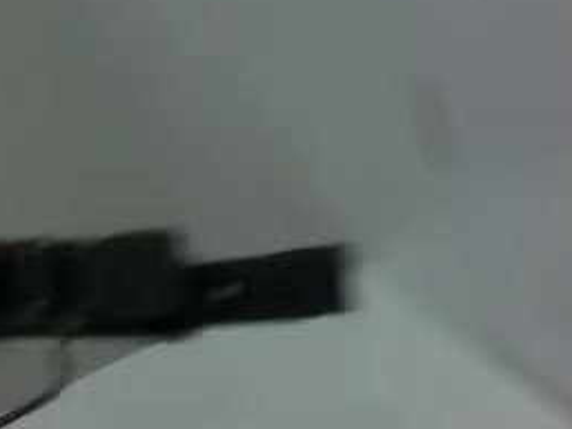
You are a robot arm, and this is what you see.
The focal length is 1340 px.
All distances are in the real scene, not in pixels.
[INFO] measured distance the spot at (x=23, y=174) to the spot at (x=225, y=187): 17 cm
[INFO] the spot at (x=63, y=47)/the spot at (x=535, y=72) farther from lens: The spot at (x=63, y=47)
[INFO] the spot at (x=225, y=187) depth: 87 cm
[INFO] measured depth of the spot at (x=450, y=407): 69 cm
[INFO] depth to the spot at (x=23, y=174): 95 cm
